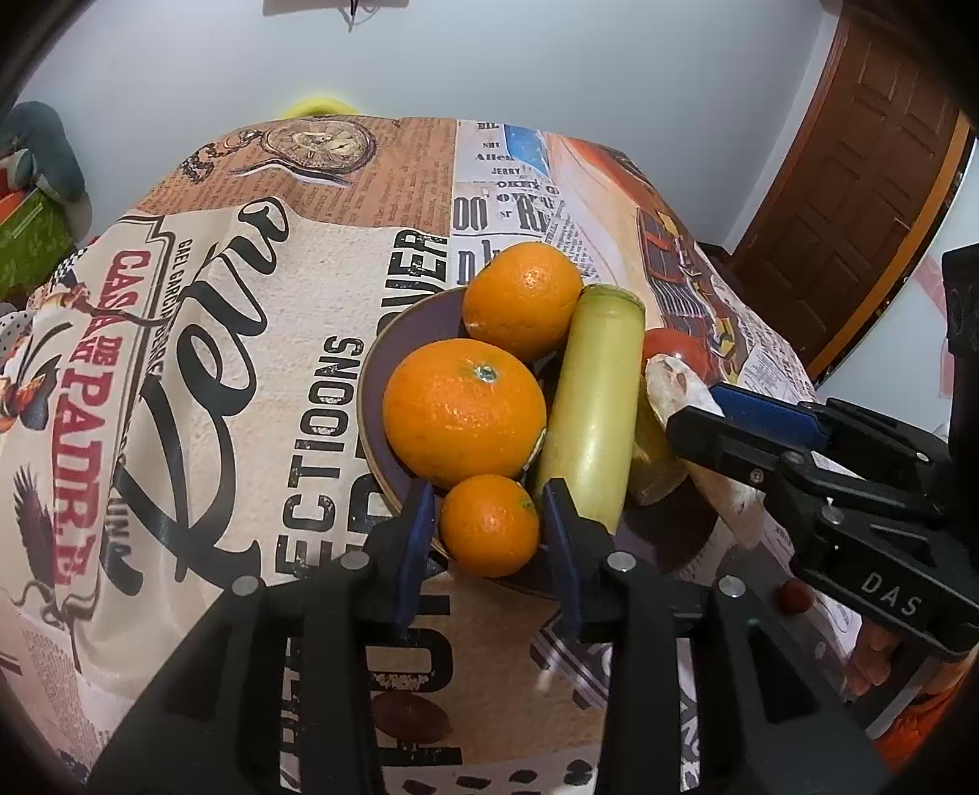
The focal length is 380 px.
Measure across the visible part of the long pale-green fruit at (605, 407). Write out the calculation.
True size ≈ 3.5 cm
Edge pixels: (554, 396), (637, 415)
Size in pixels = sqrt((637 - 554)^2 + (415 - 396)^2) = 85 px
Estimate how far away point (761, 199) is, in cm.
144.8
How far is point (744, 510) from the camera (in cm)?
12.1
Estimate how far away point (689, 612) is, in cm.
6.1
